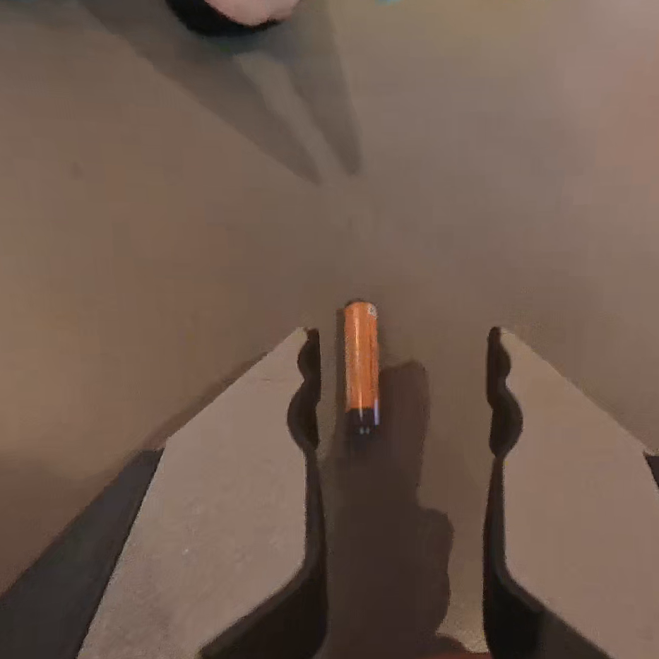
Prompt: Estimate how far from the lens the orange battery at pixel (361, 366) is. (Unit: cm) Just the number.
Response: 17.4

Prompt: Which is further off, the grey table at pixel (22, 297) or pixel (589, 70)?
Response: pixel (589, 70)

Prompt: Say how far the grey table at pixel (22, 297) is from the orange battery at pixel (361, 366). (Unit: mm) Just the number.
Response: 103

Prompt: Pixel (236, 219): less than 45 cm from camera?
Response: yes

